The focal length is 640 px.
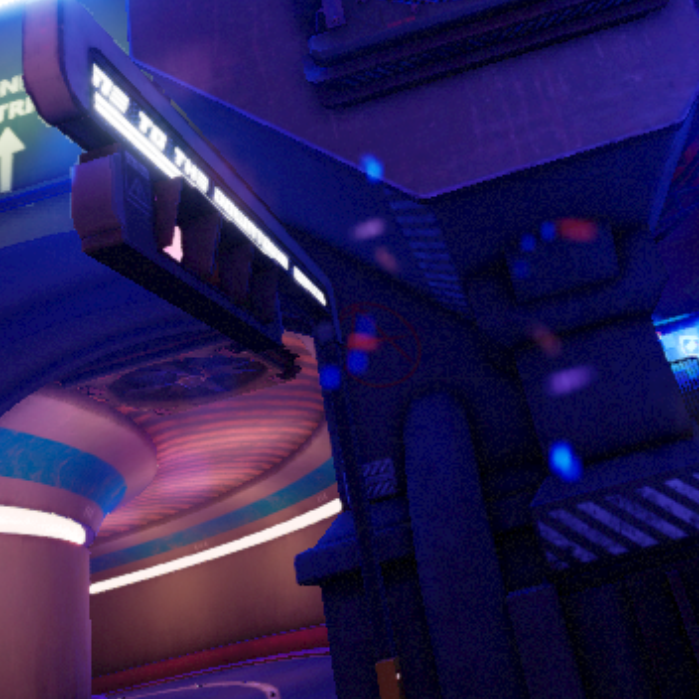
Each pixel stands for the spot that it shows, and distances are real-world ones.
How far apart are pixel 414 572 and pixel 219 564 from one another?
154 feet

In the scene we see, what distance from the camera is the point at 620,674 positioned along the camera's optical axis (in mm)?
7360

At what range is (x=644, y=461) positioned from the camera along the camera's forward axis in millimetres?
8354

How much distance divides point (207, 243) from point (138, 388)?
66.6 ft

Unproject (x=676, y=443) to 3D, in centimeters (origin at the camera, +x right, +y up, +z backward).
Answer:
(455, -132, -835)

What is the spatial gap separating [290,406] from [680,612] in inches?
1033

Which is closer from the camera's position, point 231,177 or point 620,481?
point 231,177

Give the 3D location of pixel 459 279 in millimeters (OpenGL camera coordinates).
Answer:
(1765, 1120, -9798)

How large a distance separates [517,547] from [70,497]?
22.3 metres

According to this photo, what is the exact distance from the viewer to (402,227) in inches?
353

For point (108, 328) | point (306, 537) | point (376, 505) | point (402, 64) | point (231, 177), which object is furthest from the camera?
point (306, 537)

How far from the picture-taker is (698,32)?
6743 mm

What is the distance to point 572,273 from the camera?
355 inches

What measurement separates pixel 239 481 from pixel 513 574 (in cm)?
3916

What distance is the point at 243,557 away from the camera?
52784 millimetres

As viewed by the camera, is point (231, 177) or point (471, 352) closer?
point (231, 177)

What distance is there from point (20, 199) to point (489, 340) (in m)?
11.3

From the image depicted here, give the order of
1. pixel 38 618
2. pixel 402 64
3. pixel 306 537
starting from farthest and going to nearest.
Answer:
1. pixel 306 537
2. pixel 38 618
3. pixel 402 64

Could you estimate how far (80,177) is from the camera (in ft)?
14.3

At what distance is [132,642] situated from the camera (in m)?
58.1

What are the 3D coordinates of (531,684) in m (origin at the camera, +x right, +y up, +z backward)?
(2.16, -3.88, -7.51)

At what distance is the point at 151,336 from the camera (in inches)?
781

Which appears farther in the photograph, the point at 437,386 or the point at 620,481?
the point at 437,386
